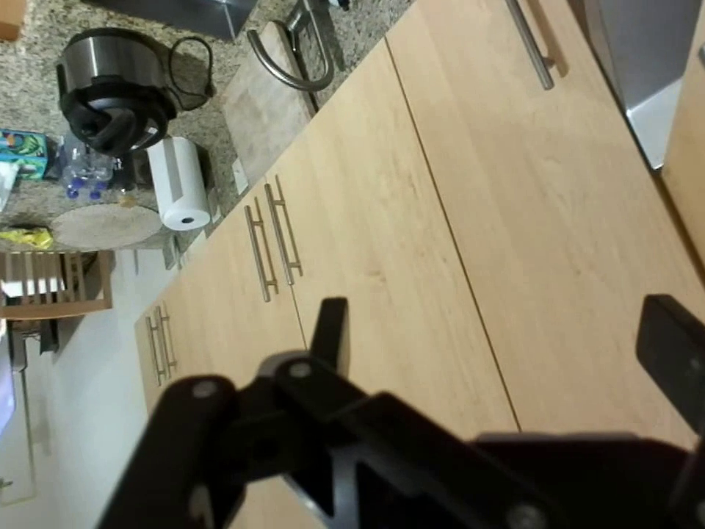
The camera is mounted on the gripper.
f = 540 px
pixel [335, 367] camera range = 124 millimetres
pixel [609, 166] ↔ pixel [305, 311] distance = 603 millimetres
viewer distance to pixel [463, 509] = 70 millimetres
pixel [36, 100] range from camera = 1608 millimetres
